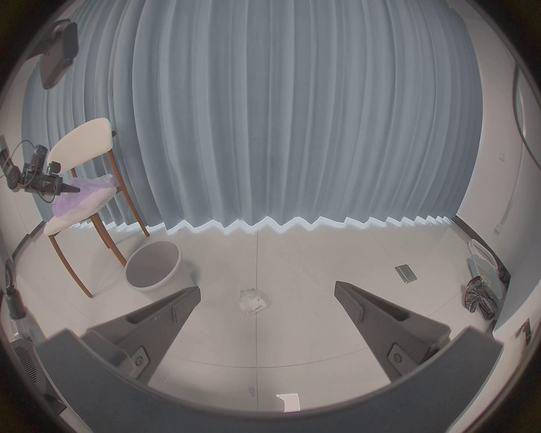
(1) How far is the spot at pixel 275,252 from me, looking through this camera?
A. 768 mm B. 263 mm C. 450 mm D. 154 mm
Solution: A
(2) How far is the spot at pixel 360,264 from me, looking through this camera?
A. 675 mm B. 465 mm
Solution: A
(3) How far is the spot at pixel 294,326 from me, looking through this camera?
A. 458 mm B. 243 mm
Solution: A
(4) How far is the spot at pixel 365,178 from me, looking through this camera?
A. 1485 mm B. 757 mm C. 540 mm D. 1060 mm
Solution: B
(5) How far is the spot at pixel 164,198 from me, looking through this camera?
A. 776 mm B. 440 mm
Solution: A
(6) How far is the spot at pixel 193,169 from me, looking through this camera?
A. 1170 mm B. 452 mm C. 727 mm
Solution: C
